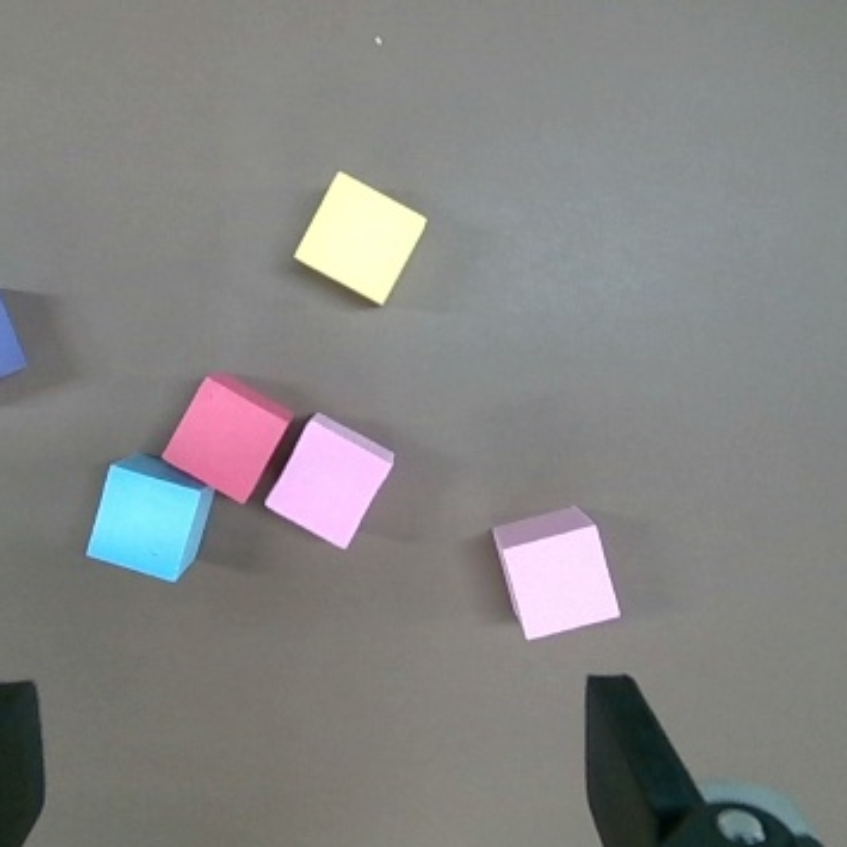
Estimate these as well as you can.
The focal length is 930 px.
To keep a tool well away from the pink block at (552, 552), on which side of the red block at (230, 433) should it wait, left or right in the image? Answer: left
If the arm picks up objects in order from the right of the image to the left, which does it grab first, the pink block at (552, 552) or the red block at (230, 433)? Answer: the pink block
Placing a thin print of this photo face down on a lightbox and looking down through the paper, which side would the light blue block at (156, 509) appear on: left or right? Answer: right
